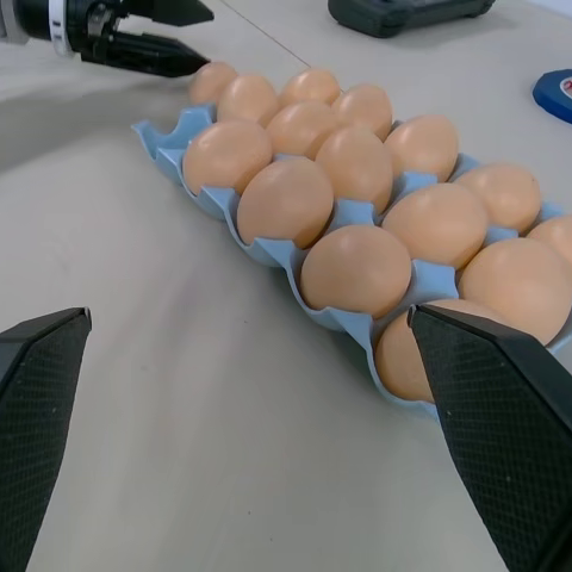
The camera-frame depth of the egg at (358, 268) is 7 in.
